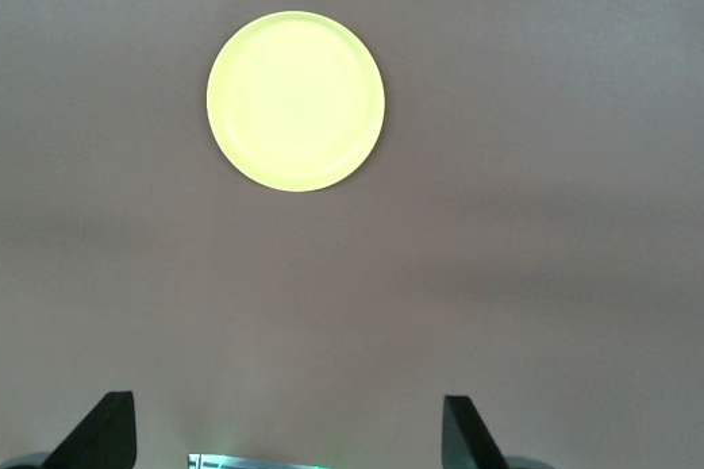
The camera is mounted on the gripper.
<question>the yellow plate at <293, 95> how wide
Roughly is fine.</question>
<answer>The yellow plate at <293, 95> is roughly 7 inches across.</answer>
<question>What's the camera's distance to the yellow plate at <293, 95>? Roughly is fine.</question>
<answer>The z-distance from the camera to the yellow plate at <293, 95> is 22 inches.</answer>
